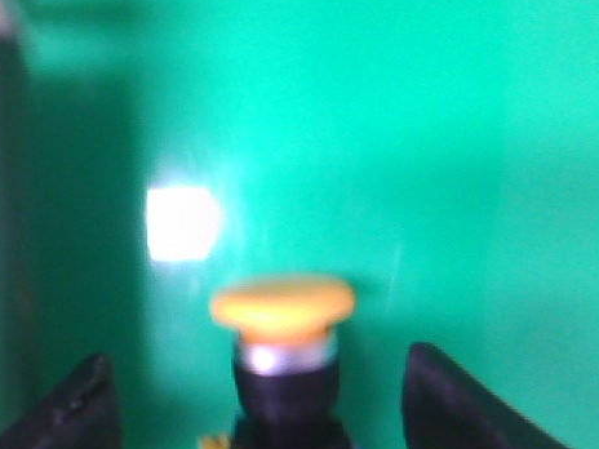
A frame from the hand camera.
Which sits further from the lens, the spot at <7, 191> or the spot at <182, 358>?
Answer:
the spot at <182, 358>
How much distance separates the camera from the spot at <550, 372>?
Answer:
204 millimetres
How much distance separates the camera from the spot at <420, 311>?
Answer:
202 millimetres
